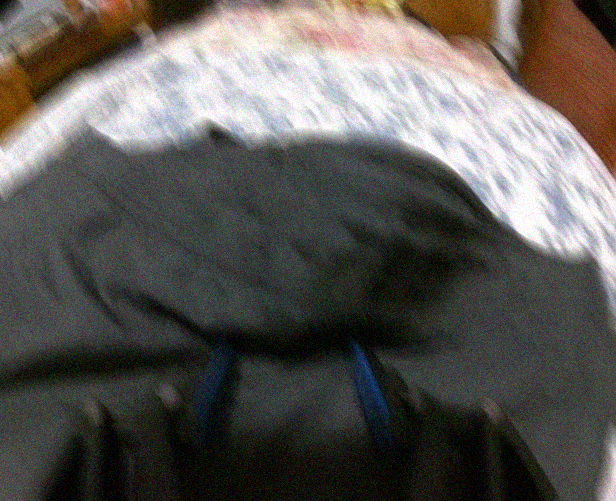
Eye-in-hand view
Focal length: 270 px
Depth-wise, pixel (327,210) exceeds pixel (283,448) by 0.031 metres.
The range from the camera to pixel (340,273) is 0.102 metres.
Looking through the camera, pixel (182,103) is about 0.245 metres away.
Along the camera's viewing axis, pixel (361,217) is 0.106 metres out.
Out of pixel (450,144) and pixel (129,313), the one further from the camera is pixel (450,144).
